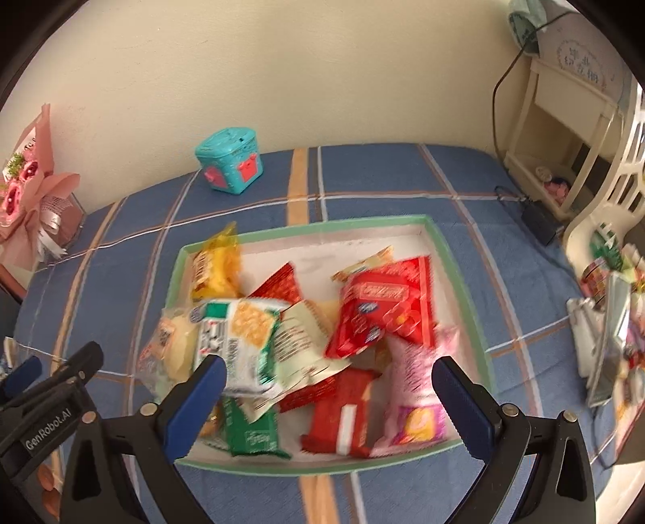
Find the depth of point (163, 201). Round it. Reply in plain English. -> Roughly 36 cm.
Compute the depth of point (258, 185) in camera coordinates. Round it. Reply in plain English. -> That's 35 cm.
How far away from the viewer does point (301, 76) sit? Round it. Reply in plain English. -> Looks like 31 cm.
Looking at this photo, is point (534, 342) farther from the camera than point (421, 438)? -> yes
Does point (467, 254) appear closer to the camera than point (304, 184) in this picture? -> yes
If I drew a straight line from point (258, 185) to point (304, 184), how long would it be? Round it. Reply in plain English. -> It's about 7 cm.
